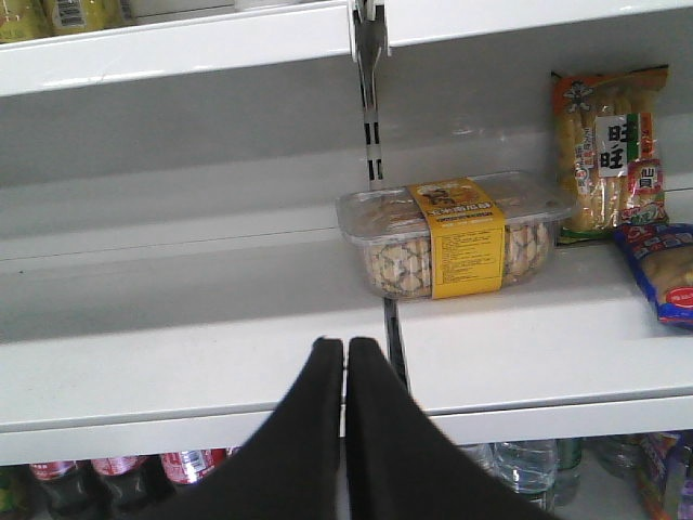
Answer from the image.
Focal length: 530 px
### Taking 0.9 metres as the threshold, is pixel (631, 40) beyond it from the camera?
No

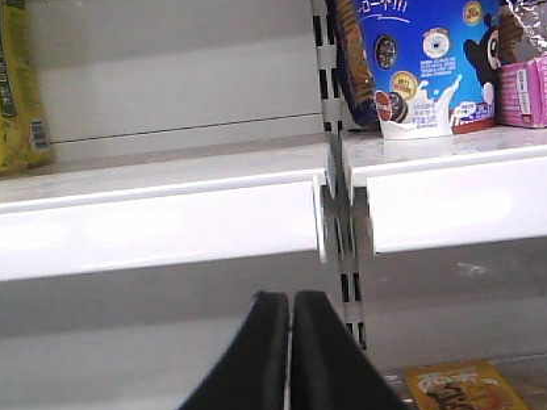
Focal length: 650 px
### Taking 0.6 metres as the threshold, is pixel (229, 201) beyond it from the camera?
No

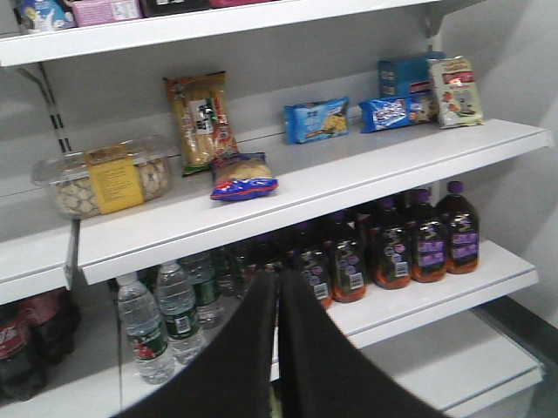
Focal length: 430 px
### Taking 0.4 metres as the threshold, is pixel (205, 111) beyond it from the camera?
Yes

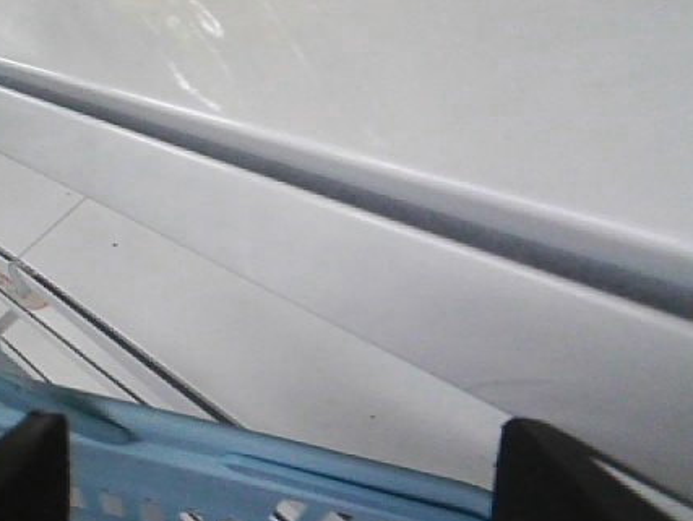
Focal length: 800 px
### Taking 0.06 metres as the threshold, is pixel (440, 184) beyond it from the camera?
Yes

